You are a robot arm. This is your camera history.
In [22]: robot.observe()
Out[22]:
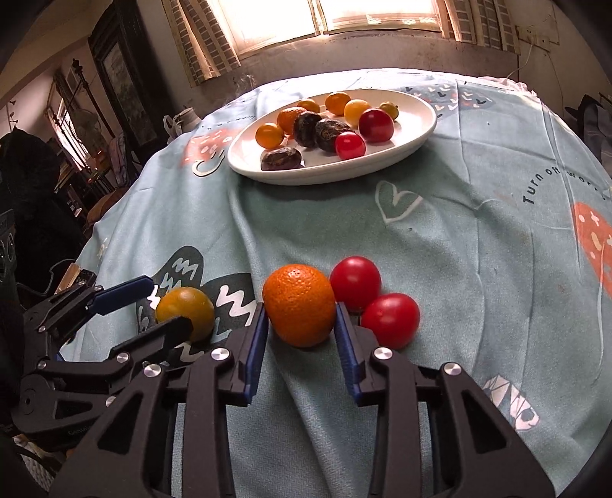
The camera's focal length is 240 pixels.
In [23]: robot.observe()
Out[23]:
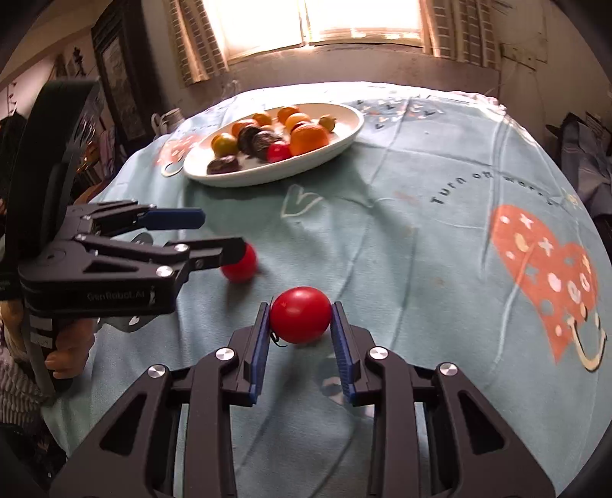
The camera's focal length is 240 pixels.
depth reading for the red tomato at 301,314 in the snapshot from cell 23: 4 inches
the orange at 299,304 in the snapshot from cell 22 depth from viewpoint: 4 inches
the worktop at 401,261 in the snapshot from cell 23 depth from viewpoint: 6 inches
